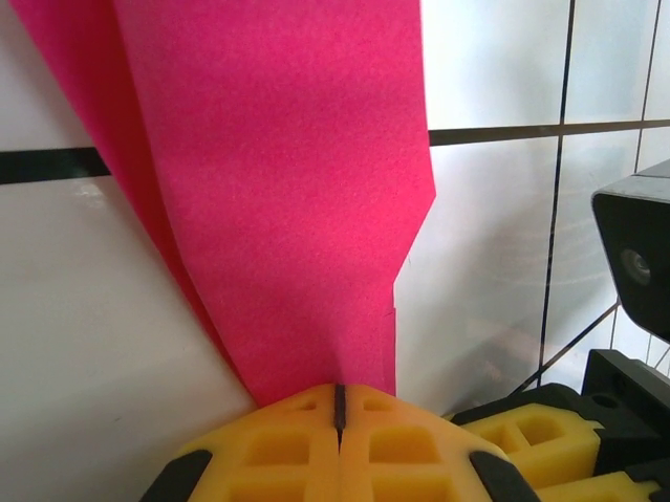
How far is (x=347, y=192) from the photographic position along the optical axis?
82mm

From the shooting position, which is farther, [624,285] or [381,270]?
[624,285]

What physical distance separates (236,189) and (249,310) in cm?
2.2

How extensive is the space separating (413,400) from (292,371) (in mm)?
50

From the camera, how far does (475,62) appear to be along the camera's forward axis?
110 millimetres

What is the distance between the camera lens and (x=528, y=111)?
134 millimetres

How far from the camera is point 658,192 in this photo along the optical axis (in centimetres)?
9.3

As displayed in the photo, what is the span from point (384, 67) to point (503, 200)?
2.76 inches

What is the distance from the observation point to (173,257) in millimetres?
65

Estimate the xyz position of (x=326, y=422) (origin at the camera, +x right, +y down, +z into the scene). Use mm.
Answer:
(-1, 30, 72)

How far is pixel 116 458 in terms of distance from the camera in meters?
0.065

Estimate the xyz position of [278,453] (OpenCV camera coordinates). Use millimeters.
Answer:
(-10, 36, 73)

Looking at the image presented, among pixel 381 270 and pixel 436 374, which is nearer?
pixel 381 270

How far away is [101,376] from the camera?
6.2 centimetres

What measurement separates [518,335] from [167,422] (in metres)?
0.132

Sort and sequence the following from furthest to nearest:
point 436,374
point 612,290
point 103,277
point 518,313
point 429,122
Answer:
point 612,290 > point 518,313 > point 436,374 > point 429,122 > point 103,277

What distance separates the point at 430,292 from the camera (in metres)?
0.114

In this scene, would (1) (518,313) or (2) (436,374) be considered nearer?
(2) (436,374)

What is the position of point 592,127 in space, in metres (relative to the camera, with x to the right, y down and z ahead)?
(0.107, -0.052, 0.172)

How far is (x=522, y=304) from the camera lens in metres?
0.155

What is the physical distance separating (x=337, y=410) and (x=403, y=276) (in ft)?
0.133

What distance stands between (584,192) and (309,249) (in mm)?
152

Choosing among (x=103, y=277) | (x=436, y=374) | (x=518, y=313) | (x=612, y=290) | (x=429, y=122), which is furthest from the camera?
(x=612, y=290)
